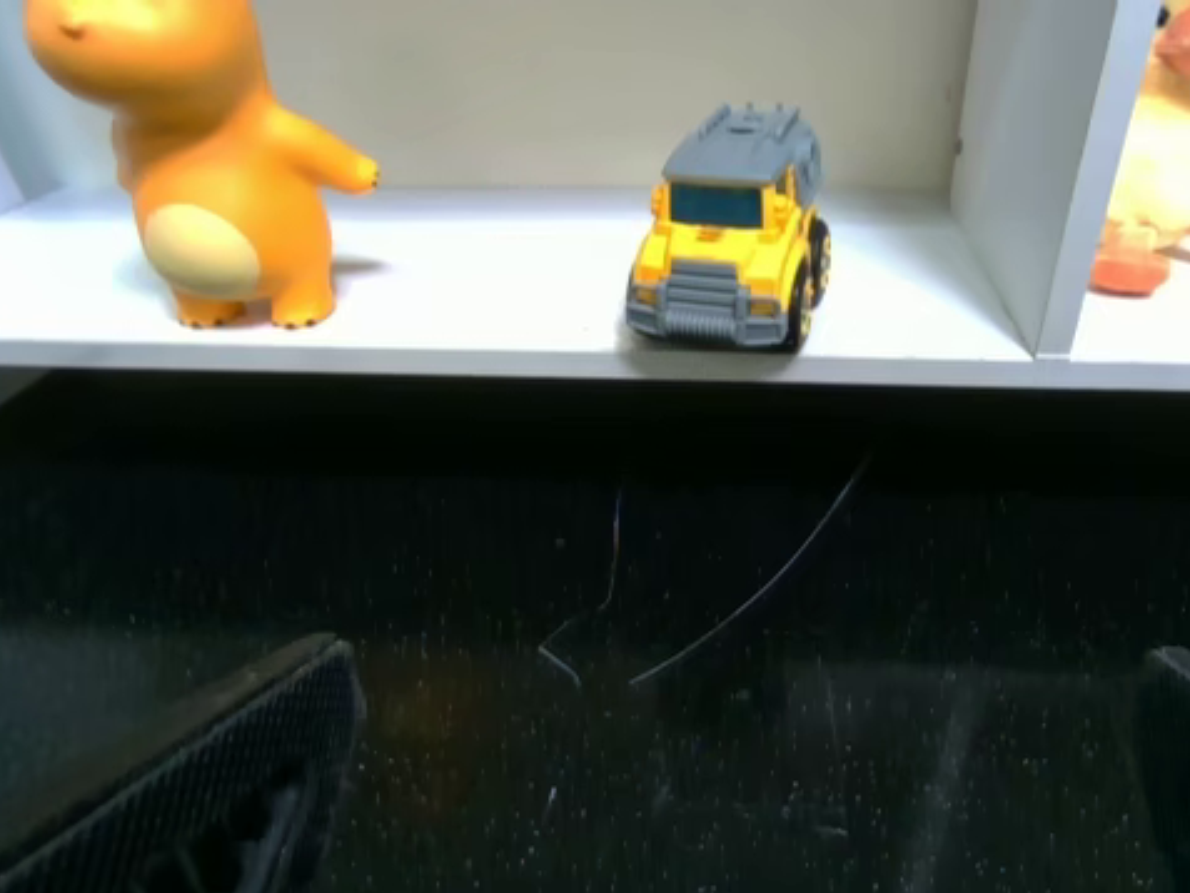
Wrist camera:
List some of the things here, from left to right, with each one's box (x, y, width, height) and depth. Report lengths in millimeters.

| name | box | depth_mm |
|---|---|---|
| orange dinosaur figurine | [25, 0, 354, 329] | 289 |
| yellow toy truck | [626, 105, 205, 247] | 264 |

